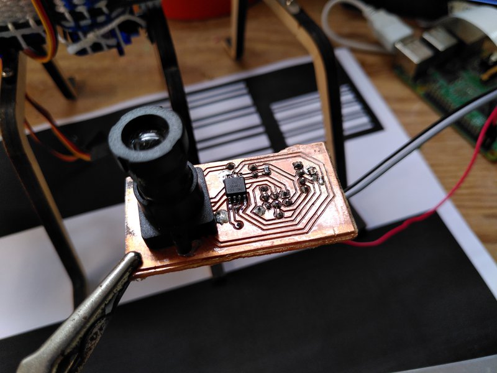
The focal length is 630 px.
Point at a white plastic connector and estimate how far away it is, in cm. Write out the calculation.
Position in the image: (388, 28)
Edges: (368, 13), (404, 39)
Size in pixels = √((404 − 368)² + (39 − 13)²) = 44 px
True size ≈ 2.0 cm
Distance = focal length × true size / size in pixels = 630 × 2.0 / 44 = 28.6 cm
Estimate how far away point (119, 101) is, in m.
0.279
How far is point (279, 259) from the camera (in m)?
0.234
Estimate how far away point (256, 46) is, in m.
0.301
